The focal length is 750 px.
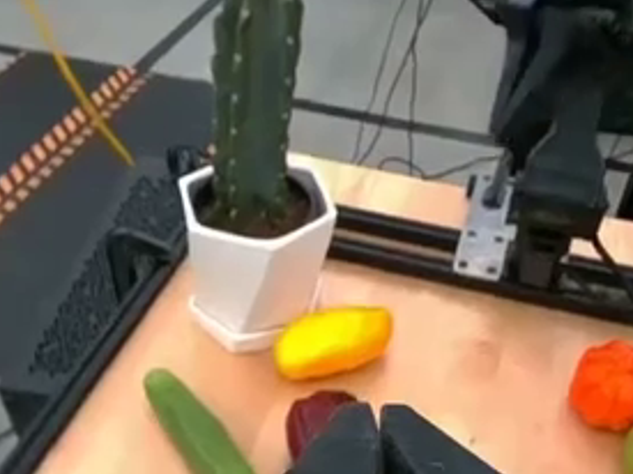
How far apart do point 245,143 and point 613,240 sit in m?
0.472

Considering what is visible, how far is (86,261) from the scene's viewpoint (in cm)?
121.6

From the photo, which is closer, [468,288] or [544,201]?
[544,201]

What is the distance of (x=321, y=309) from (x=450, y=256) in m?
0.158

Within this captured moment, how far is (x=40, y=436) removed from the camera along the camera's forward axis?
60.7 cm

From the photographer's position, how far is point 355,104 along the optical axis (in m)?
2.852

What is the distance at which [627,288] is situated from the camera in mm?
751

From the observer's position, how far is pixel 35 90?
2815 mm

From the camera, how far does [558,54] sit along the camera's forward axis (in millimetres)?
416

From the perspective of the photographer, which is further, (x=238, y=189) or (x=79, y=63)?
(x=79, y=63)

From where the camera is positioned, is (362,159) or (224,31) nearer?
(224,31)

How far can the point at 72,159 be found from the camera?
245.3 cm

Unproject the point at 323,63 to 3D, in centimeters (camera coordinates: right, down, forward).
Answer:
(2.9, -70.0, 310.3)

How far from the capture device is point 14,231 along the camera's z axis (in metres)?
2.149

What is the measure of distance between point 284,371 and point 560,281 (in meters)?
0.312

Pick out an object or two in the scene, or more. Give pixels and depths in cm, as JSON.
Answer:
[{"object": "potted cactus", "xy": [258, 155], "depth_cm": 60.7}]

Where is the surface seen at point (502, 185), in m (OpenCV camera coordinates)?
(0.217, -0.059, 0.874)
